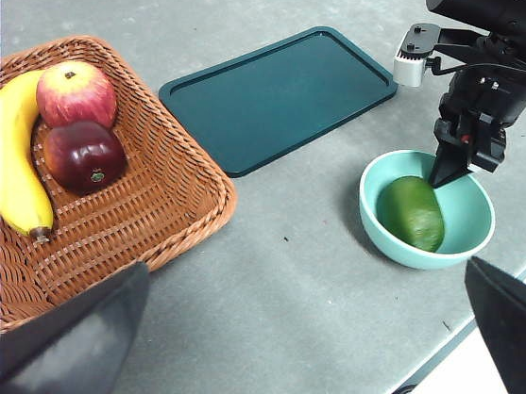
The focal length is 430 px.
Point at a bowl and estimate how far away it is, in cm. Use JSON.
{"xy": [398, 241], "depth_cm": 34.8}
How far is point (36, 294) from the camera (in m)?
0.337
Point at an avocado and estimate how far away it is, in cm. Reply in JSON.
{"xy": [412, 212], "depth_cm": 38.5}
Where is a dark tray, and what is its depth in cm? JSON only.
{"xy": [280, 95], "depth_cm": 51.7}
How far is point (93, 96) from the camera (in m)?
0.403
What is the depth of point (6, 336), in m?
0.083
